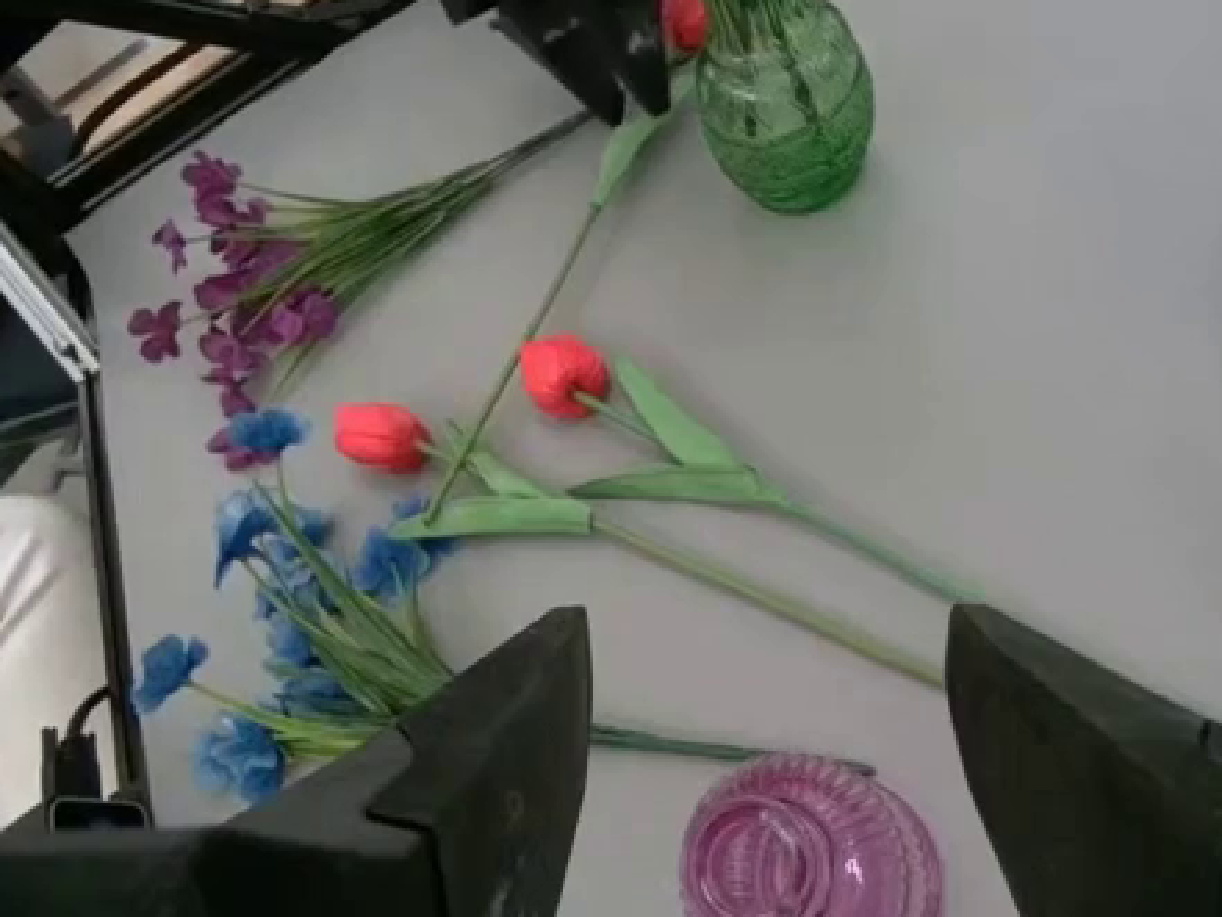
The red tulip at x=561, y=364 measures 3.7 centimeters across.
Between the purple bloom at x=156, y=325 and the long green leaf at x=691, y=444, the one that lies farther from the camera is the purple bloom.
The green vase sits 35.9 centimeters from the camera.
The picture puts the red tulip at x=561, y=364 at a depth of 39.8 centimeters.
